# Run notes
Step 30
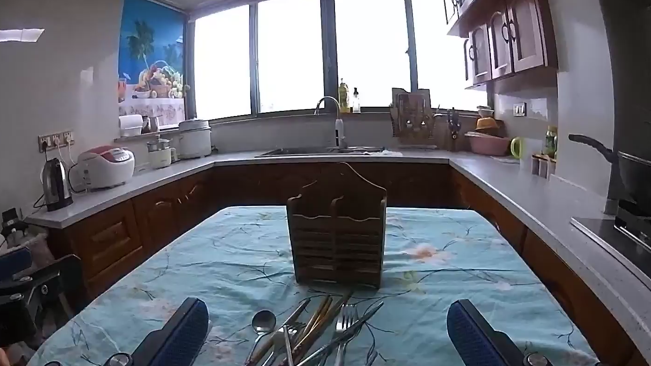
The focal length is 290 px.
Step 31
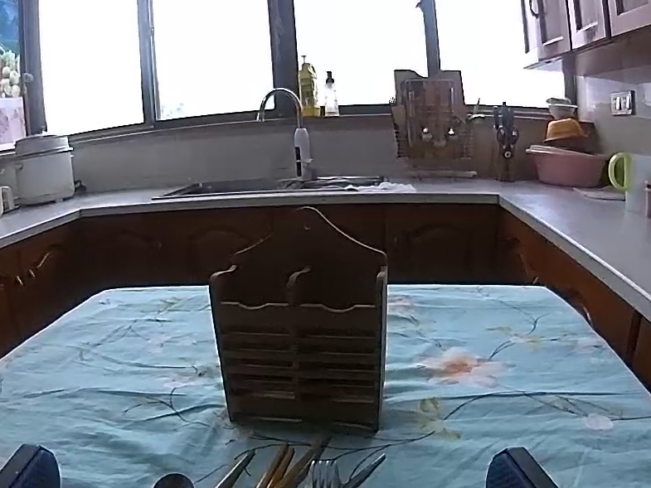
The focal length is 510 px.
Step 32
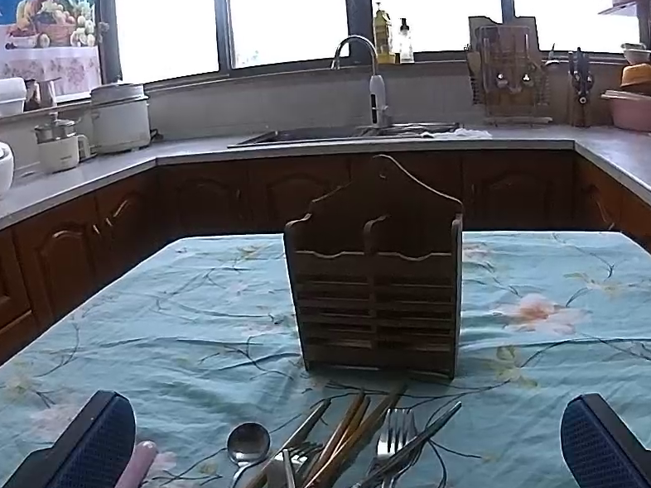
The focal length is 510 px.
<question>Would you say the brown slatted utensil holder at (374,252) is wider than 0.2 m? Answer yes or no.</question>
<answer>no</answer>
